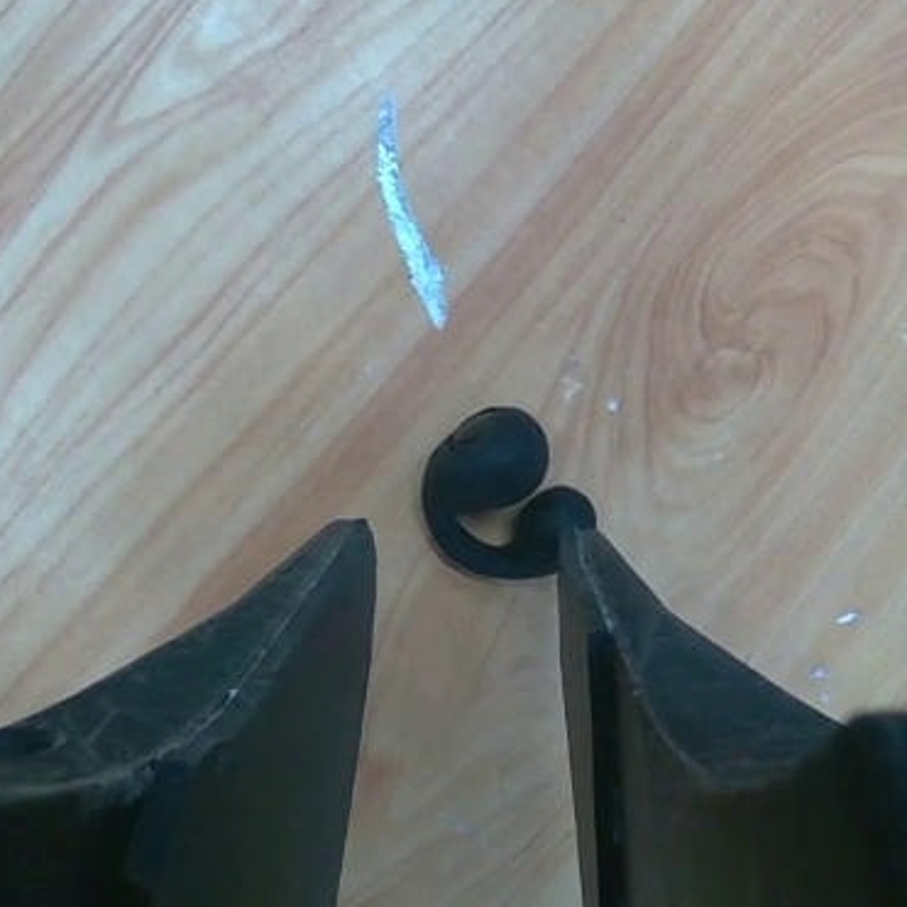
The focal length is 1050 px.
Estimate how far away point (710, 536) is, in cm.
17.2
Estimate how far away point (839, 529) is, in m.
0.18
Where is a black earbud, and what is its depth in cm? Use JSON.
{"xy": [482, 473], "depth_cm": 15.5}
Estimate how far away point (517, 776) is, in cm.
16.8
